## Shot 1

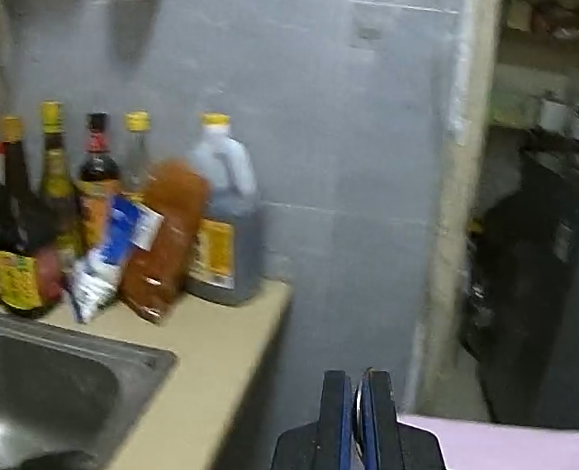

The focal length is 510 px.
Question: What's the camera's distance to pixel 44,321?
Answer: about 62.6 centimeters

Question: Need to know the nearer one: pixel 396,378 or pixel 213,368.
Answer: pixel 213,368

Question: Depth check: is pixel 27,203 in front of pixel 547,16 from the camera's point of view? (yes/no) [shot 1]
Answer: yes

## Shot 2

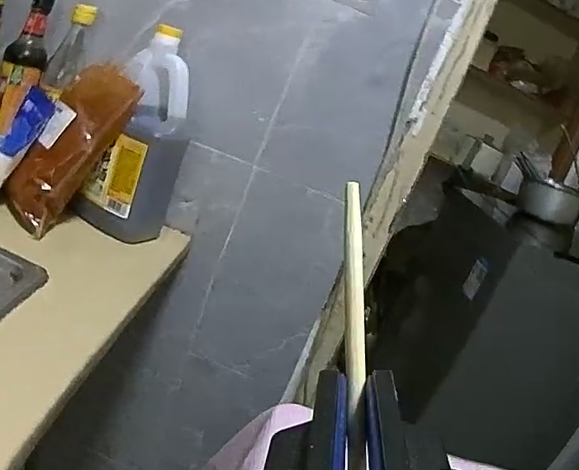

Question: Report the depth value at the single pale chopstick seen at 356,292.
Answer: about 13.7 centimeters

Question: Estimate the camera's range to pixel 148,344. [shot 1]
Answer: about 60.1 centimeters

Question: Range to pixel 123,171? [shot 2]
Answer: about 56.0 centimeters

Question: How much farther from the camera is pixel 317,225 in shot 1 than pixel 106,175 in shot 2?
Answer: 17.3 centimeters

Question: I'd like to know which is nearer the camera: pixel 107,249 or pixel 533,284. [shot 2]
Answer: pixel 107,249

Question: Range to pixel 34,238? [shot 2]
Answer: about 51.1 centimeters

